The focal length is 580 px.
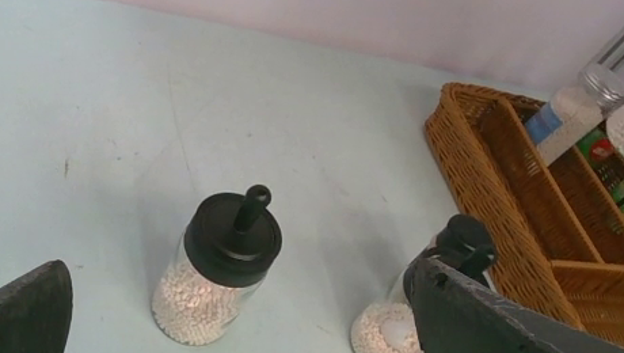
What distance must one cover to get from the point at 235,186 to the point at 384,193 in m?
0.180

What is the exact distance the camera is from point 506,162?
0.763 metres

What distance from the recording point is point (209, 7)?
72.1cm

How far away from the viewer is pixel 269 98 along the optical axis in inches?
26.57

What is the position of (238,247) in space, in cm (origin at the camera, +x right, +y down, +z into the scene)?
(-4.7, 4.5, 36.4)

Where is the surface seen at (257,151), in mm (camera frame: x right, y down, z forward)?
(-58, -25, 604)

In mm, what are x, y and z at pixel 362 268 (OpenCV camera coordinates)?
(47, 88, 560)

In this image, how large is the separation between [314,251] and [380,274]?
71 millimetres

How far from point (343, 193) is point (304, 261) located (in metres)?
0.114

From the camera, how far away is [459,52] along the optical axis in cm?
90.8

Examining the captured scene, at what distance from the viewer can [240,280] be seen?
1.211 feet

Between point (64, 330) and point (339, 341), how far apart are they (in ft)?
1.243

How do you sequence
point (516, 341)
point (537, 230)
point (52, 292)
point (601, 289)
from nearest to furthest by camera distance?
point (516, 341), point (52, 292), point (601, 289), point (537, 230)

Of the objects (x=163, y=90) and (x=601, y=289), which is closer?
(x=163, y=90)

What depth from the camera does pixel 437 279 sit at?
0.440 feet

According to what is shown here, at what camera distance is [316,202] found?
592mm

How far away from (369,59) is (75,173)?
1.583 ft

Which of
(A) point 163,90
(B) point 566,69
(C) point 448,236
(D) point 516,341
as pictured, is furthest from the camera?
(B) point 566,69

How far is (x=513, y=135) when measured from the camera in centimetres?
75.9

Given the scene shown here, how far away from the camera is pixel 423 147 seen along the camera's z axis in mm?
748

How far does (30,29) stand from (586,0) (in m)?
0.762

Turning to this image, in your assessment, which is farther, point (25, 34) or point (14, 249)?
point (25, 34)

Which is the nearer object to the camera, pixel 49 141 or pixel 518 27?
pixel 49 141
